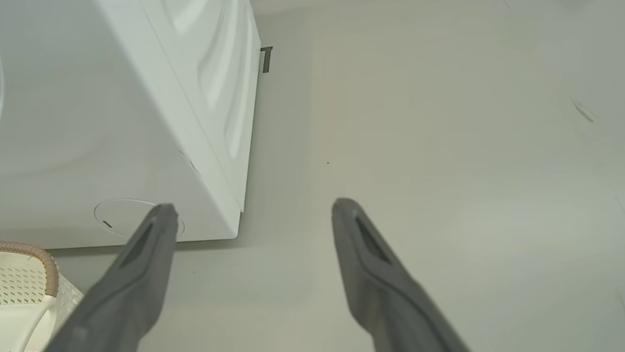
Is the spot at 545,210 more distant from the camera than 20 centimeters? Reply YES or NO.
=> YES
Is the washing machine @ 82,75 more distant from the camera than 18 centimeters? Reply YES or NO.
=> YES
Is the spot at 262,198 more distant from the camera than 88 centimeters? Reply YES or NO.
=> NO
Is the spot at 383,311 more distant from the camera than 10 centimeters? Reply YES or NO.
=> NO
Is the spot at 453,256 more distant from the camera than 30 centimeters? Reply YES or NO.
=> YES
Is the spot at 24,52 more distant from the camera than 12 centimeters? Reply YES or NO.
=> YES
